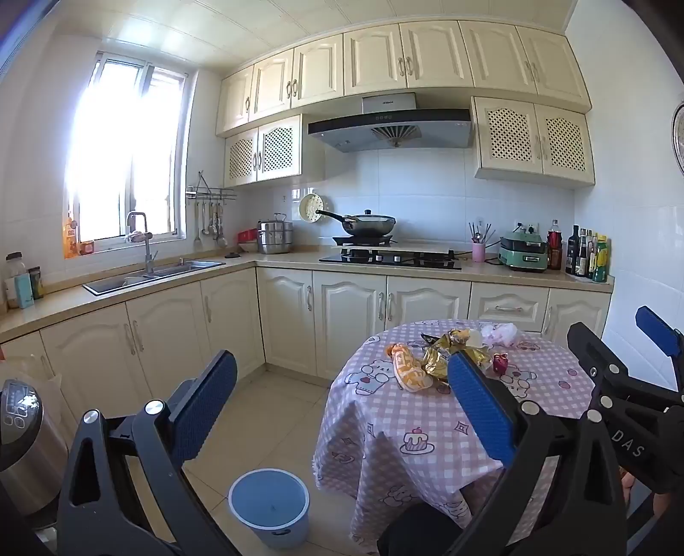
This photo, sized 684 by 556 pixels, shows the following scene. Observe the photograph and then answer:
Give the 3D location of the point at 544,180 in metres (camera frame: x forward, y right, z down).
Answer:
(1.167, 1.228, -0.594)

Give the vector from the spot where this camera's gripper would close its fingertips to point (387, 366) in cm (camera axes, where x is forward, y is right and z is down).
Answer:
(41.2, 9.9, 15.6)

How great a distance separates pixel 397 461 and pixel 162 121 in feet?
7.64

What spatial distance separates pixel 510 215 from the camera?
1.45m

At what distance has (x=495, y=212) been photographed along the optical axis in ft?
4.87

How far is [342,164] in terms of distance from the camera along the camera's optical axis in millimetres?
1845

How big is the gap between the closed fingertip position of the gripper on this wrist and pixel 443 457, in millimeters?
297

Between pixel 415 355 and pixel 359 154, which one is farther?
pixel 359 154

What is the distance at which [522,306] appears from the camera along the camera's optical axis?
3.375 feet

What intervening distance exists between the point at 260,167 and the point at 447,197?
134.0 cm

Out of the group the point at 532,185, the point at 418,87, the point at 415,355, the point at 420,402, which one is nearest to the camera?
the point at 420,402

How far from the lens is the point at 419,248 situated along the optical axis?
1369mm

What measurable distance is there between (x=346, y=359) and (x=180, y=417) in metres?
1.46

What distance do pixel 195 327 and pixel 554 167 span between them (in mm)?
2115

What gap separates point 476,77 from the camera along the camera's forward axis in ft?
3.20

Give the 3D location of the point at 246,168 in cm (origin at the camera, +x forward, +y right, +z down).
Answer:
(181.6, -73.6, -84.7)

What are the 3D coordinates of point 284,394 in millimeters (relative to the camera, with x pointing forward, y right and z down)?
(1497, -353, 718)

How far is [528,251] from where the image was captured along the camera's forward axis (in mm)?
1073

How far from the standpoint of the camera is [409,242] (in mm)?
1739

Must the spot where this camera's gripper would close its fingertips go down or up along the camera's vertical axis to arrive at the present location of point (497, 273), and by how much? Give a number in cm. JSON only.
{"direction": "up", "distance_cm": 6.0}

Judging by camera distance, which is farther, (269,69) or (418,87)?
(269,69)

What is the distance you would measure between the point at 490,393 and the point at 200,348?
1411 mm

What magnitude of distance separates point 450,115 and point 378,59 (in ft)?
1.97

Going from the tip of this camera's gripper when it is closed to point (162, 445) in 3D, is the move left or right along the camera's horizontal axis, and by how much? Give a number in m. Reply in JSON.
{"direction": "left", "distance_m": 0.050}

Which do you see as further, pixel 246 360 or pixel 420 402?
pixel 246 360

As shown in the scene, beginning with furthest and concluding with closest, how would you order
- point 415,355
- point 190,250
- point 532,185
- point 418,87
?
point 190,250 → point 532,185 → point 418,87 → point 415,355

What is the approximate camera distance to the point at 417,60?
3.532 ft
